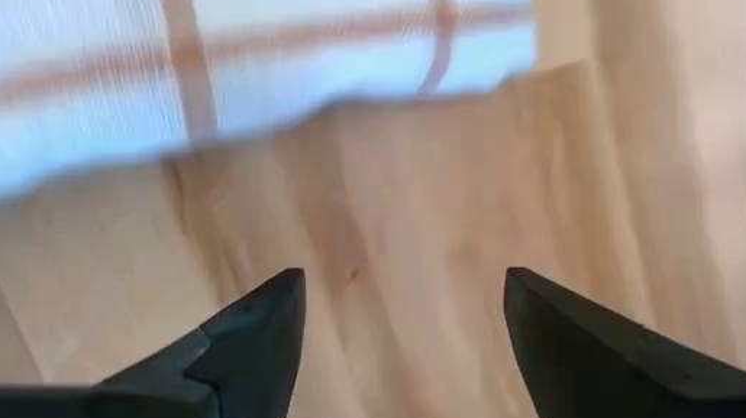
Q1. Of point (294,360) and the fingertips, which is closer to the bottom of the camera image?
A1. Point (294,360) is nearer the bottom of the camera image than the fingertips.

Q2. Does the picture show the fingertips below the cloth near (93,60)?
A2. Yes.

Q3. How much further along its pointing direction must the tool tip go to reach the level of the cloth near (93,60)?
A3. The axial distance from the jaws to the cloth near (93,60) is 1.5 inches.

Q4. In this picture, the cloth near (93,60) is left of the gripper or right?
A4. From the hand's current position, the cloth near (93,60) is to the left.

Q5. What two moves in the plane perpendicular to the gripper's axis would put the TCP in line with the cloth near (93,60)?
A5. The alignment correction needed for the cloth near (93,60) in the gripper's frame is 3.3 inches to the left and 2.0 inches up.

